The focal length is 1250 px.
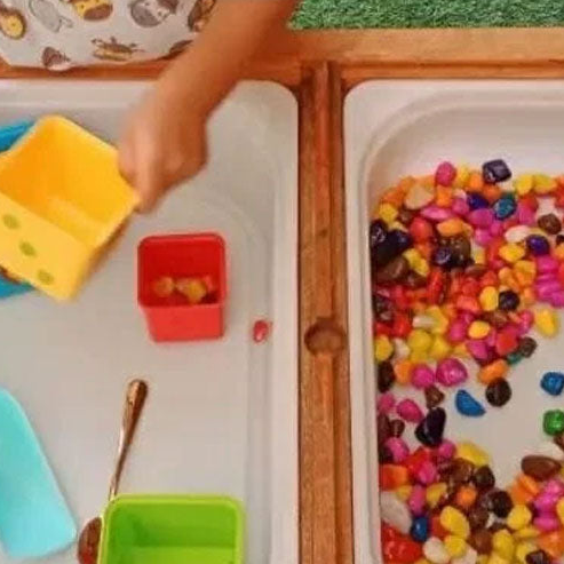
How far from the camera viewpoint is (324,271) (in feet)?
2.82

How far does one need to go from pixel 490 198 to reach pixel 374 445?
0.28 metres

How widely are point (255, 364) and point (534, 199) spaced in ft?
0.89

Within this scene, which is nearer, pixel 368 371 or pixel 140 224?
pixel 368 371

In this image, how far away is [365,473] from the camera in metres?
0.79

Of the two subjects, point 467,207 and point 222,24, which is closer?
point 222,24

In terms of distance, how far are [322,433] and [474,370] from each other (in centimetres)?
21

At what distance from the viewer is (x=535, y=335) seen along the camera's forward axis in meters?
0.97

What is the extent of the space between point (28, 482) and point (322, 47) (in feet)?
1.29

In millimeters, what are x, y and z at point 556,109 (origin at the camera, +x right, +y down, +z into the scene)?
(217, -137, 983)

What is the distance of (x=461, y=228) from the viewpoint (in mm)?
992

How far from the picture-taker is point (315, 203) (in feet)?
2.93

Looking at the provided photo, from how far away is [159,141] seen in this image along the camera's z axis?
821mm

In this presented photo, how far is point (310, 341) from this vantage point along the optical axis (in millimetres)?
832

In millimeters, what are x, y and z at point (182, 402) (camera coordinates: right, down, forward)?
(-74, 89, 927)

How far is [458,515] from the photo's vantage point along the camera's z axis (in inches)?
34.5

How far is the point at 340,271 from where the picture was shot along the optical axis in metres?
0.86

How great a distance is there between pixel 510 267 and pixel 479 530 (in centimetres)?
22

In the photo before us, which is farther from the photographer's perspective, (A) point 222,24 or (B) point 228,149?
(B) point 228,149

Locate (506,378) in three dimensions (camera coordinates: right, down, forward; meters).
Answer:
(0.17, 0.07, 0.95)

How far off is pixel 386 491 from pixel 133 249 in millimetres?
288
